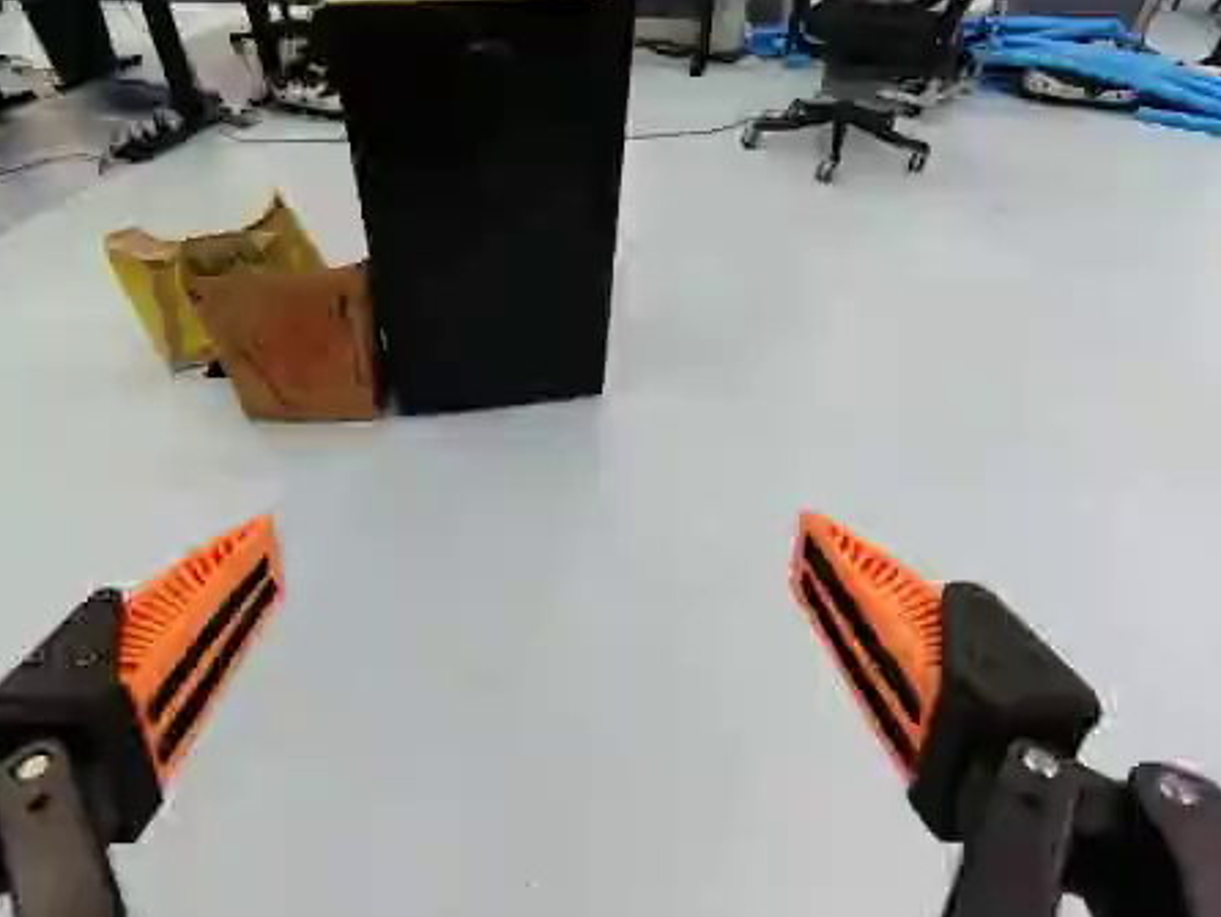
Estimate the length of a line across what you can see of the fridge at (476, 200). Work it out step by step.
Actual span ~ 43.8 cm
Endpoints: (360, 206), (620, 193)
Apparent span = sqrt((620 - 360)**2 + (206 - 193)**2) = 260 px
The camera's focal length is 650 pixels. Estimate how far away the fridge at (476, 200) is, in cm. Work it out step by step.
Depth = focal length * actual span / apparent span = 650 * 43.8 / 260 = 109.5 cm
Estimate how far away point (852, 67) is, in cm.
228.7
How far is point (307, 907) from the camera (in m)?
0.74
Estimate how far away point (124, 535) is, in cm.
114.1
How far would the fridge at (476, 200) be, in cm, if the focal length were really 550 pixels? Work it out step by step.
Depth = focal length * actual span / apparent span = 550 * 43.8 / 260 = 92.7 cm
